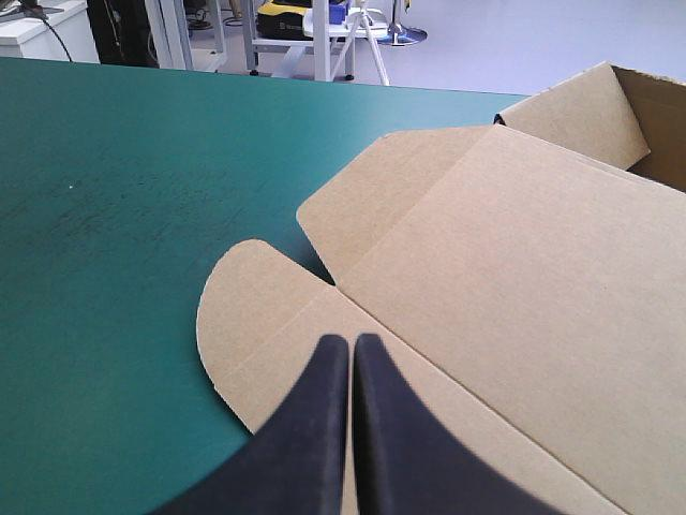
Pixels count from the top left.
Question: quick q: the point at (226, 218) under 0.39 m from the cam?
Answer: No.

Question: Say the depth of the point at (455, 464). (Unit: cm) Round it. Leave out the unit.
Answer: 7

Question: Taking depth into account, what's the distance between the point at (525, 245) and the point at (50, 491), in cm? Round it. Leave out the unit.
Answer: 31

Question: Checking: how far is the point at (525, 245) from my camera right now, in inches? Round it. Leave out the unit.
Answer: 14

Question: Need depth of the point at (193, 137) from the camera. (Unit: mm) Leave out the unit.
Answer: 615

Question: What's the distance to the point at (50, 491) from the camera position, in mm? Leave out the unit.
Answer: 279

